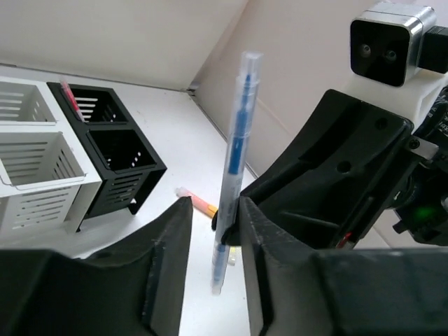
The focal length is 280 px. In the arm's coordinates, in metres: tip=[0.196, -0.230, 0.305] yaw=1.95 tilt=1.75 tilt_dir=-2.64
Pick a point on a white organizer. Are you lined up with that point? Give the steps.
White organizer: pixel (53, 206)
Spot straight below the gripper: (215, 201)
Offset right in the image: about -0.099 m
Offset up in the image: about 0.125 m
Image right, in the arm's axes = (cos(yaw), sin(yaw)) = (cos(1.95), sin(1.95)) = (-0.370, 0.929)
Image up, in the arm's axes = (-sin(yaw), cos(yaw)) = (-0.929, -0.370)
Move = offset right * image right + offset up * image up = -0.099 * (-0.370, 0.929) + 0.125 * (-0.929, -0.370) = (-0.079, -0.138) m
New position = tip + move = (0.196, -0.230) + (-0.079, -0.138) = (0.117, -0.368) m
Distance to move = sqrt((-0.079)^2 + (-0.138)^2) = 0.159 m
Lined up (within 0.02 m)? 0.159 >= 0.02, so no
